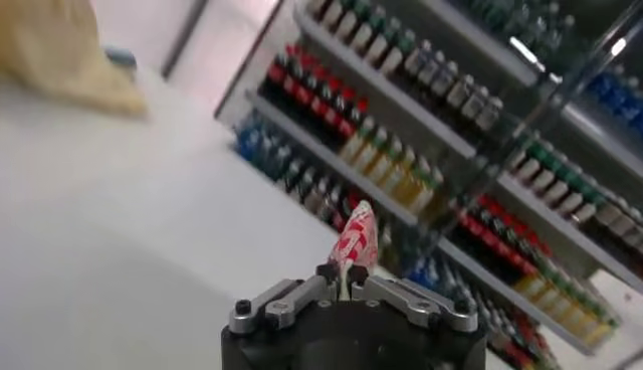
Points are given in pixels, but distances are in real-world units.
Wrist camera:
Distance (the spot at pixel [483, 93], the spot at pixel [555, 90]): 9.2 inches
distance from camera to the spot at pixel [275, 22]: 47.1 inches
closer to viewer the spot at pixel [294, 245] vs the spot at pixel [483, 93]: the spot at pixel [294, 245]
the spot at pixel [120, 343] range from camera: 9.3 inches
less depth (the spot at pixel [118, 33] vs the spot at pixel [303, 64]): the spot at pixel [303, 64]
d(the spot at pixel [275, 22], the spot at pixel [118, 33]): 51.6 inches
the spot at pixel [555, 90] distance from viewpoint: 45.1 inches
distance between the spot at pixel [120, 343] and the spot at pixel [294, 245]: 10.6 inches
